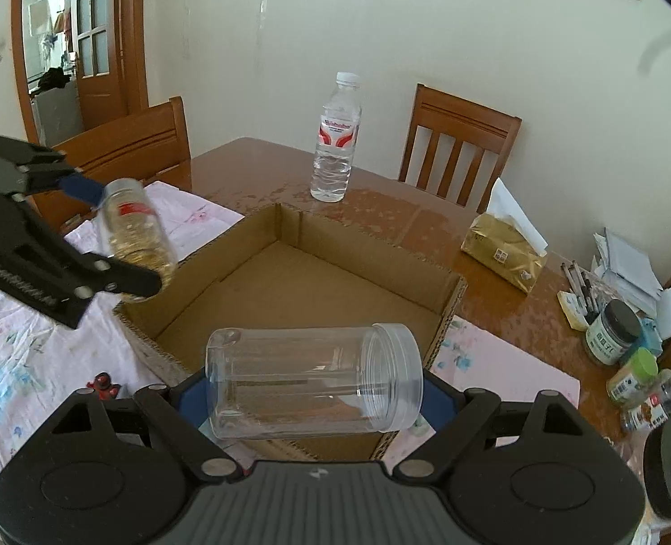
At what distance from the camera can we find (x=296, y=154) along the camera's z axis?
70.4 cm

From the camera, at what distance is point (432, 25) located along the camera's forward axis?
906mm

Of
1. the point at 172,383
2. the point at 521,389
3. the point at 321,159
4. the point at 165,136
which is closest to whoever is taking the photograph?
the point at 172,383

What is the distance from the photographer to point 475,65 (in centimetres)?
92.6

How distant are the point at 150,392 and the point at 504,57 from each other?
1267 millimetres

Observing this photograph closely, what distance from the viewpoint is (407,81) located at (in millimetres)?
1080

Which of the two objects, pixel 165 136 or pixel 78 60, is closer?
pixel 165 136

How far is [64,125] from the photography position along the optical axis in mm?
1837

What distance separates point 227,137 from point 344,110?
1382mm

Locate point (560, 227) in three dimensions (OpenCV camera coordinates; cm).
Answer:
(87.6, -18.8, 108.4)

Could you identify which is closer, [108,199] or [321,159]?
[108,199]

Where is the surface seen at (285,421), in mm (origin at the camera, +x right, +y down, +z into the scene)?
(-17, 53, 109)

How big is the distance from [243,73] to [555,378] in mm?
1635

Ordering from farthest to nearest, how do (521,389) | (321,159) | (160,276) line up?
(321,159) → (521,389) → (160,276)

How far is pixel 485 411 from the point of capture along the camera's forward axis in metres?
0.077

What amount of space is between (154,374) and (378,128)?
1225mm

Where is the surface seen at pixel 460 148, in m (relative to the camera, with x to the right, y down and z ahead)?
(0.448, -0.448, 1.082)

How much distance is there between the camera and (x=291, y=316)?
0.351 metres

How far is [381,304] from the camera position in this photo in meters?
0.384

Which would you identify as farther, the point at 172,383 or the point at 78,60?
the point at 78,60

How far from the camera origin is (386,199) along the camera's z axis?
597 mm

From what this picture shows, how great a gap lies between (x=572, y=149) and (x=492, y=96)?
34.2cm

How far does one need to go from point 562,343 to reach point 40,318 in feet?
2.307
